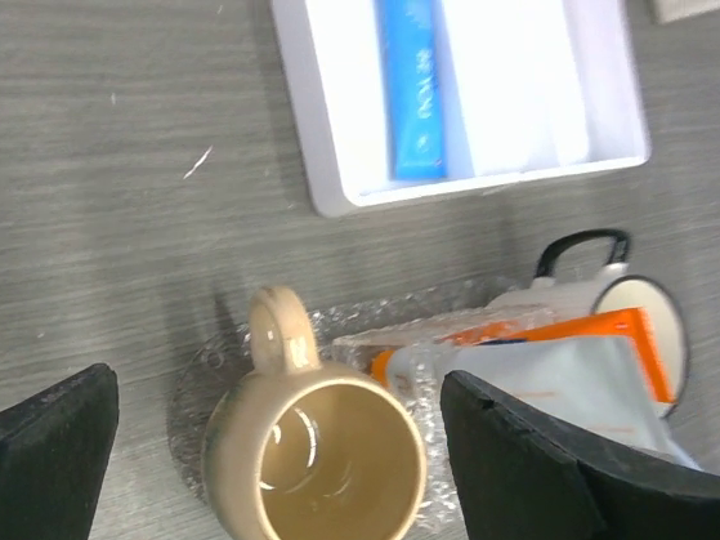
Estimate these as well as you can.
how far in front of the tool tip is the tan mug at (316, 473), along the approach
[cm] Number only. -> 4.5
